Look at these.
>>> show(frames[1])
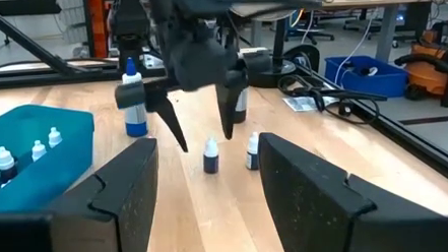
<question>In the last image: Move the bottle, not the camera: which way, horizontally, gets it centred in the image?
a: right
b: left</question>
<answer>a</answer>
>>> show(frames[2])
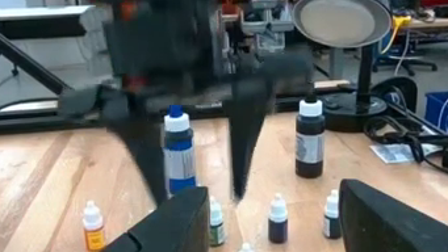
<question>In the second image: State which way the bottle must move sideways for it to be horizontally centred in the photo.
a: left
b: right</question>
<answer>a</answer>
